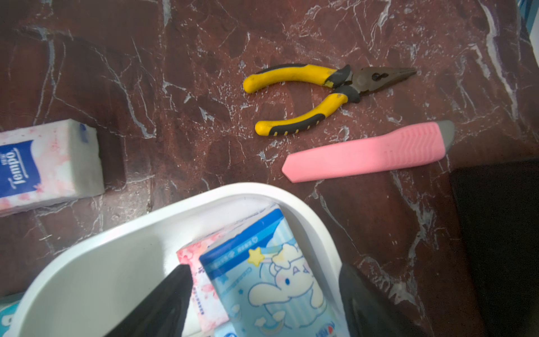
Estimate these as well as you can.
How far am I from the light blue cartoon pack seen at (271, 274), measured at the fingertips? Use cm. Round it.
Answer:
About 1 cm
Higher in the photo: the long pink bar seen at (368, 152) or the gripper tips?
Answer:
The long pink bar seen at (368, 152)
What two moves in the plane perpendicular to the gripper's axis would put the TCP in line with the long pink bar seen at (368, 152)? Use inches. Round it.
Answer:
Right: 3 in and up: 1 in
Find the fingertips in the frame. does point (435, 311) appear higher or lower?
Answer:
Lower
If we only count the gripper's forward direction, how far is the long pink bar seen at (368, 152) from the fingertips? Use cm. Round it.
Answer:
About 9 cm
